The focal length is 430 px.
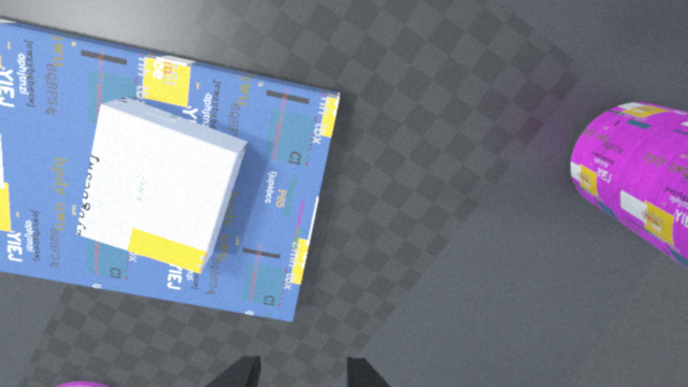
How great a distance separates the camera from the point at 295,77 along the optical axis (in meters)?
0.25

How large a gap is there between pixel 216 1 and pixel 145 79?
57 millimetres

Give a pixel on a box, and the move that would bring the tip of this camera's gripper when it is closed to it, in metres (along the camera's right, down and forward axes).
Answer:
[158, 184], offset (-0.085, -0.054, 0.101)

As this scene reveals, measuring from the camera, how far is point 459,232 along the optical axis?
0.29 meters

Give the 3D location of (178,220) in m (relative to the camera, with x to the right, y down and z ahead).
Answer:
(-0.089, 0.015, 0.233)

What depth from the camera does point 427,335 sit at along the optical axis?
0.32 metres

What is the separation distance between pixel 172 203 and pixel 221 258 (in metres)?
0.06

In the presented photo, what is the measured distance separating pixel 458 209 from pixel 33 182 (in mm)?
257

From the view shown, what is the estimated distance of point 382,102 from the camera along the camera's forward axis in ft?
0.84

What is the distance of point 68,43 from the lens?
0.744ft

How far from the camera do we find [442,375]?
0.33 m

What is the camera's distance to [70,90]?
235mm

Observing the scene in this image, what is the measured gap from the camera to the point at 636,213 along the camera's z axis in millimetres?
208

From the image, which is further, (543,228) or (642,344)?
(642,344)

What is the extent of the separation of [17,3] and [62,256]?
147 millimetres

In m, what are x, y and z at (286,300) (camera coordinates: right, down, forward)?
(-0.037, 0.070, 0.283)

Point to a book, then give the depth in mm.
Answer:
(220,99), 237 mm

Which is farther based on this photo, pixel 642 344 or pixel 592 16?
pixel 642 344

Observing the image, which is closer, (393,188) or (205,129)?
(205,129)
